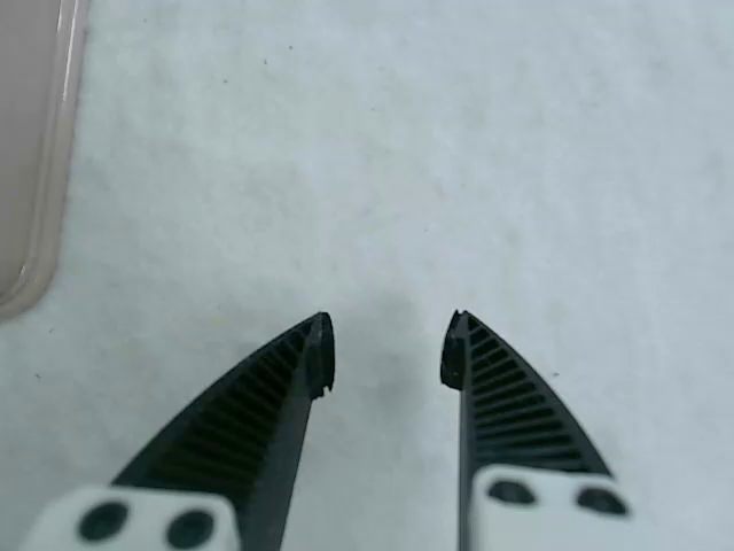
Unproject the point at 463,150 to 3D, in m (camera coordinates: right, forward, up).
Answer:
(0.036, 0.225, 0.054)

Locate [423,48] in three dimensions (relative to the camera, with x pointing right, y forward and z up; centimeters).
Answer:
(1.9, 22.3, 9.8)

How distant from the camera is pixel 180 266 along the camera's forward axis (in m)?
0.206

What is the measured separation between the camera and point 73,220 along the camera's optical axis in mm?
202

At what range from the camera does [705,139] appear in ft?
0.776

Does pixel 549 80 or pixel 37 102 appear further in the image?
pixel 549 80

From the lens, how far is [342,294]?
0.698 ft

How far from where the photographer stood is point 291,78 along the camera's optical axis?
21.4 cm

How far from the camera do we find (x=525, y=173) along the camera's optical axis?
22.8 centimetres

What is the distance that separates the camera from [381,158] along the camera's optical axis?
0.219m

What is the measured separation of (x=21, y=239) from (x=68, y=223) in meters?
0.022

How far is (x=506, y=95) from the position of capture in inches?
9.04

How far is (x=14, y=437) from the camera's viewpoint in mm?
189

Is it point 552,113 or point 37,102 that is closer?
point 37,102

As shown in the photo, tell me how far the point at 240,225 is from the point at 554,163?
0.139 m

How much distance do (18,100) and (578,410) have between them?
242mm

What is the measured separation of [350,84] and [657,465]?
0.207m

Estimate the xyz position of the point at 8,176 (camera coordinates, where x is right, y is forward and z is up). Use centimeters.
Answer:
(-12.5, 17.5, 3.4)

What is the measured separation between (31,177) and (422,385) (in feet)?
0.538

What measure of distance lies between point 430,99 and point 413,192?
0.041 meters
